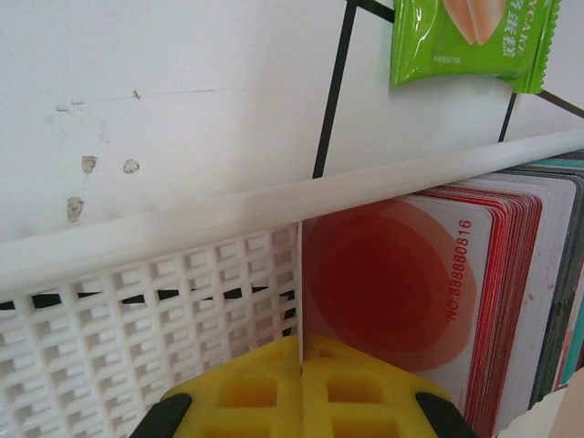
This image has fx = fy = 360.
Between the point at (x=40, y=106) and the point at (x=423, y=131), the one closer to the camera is the point at (x=40, y=106).
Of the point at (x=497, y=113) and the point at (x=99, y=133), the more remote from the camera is the point at (x=497, y=113).
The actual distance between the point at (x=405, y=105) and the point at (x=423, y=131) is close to 1.5 centimeters.
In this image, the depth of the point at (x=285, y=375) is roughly 7.0 centimeters.
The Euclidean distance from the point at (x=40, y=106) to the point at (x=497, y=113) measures 17.2 centimeters.
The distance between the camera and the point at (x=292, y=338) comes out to 8.6 centimeters.
